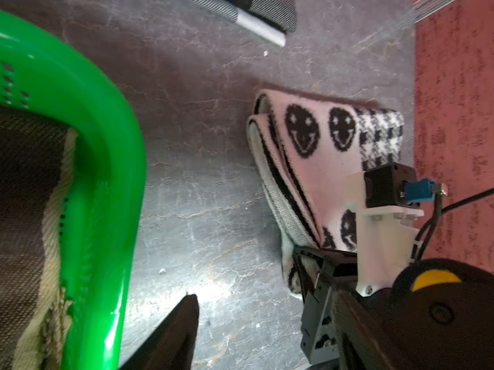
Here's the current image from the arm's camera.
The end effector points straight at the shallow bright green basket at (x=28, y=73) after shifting 12.5 centimeters to the left and 8.8 centimeters up.
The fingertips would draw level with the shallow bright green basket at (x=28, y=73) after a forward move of 6.1 centimeters.
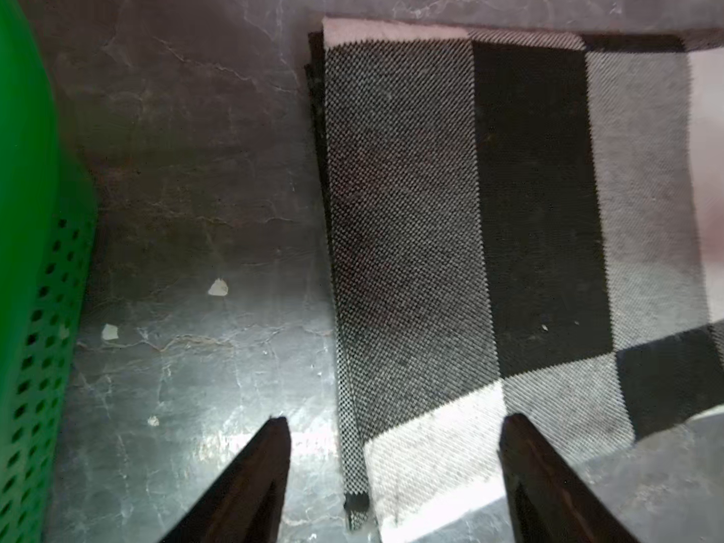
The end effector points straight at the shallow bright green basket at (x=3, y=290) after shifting 8.0 centimeters to the left and 4.8 centimeters up.
